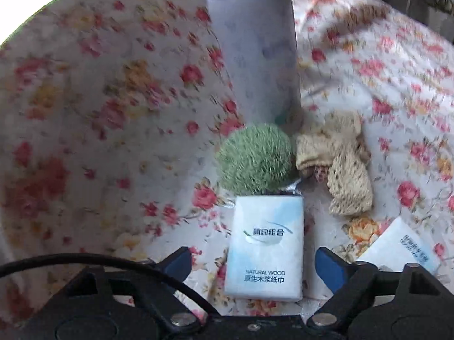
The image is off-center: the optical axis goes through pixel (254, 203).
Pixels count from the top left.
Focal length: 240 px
**Question:** What is the 3D position of the green knitted ball relative to the camera, given as x, y, z in centimeters with axes x right, y down, z forward?
**Answer:** (0.0, -2.4, 16.5)

**Question:** From the gripper camera's point of view, where exactly is the purple-capped bottle? Please answer with x, y, z in centimeters using the axes x right, y down, z forward.
**Answer:** (-0.2, -11.3, 12.2)

**Question:** Please provide the camera-relative position of the small white tissue packet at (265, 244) as an (x, y, z) triple in centimeters, using the convention x right, y down, z forward.
**Answer:** (0.7, 3.4, 15.1)

